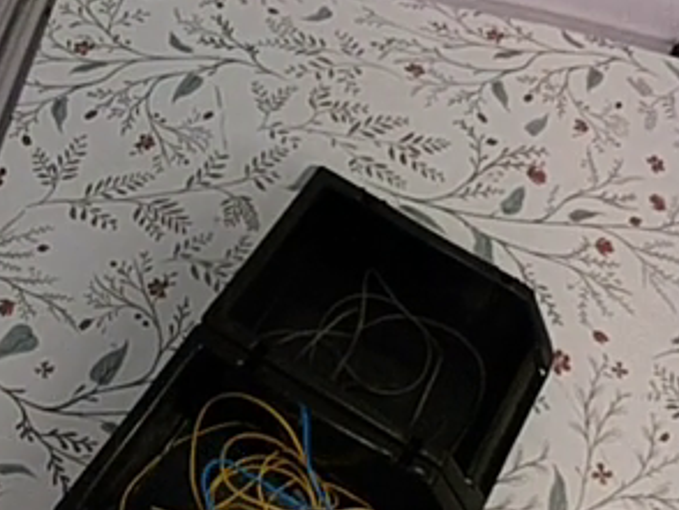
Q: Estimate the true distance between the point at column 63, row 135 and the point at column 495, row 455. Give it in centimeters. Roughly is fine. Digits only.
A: 36
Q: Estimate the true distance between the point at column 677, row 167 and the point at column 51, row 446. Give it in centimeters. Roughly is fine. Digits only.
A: 52
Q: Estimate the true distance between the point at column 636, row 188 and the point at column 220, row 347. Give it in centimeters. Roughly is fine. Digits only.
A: 37
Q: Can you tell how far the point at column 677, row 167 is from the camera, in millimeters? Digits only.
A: 615
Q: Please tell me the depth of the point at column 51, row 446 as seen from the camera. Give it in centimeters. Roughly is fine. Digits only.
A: 42
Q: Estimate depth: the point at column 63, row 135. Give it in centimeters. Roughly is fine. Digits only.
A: 52
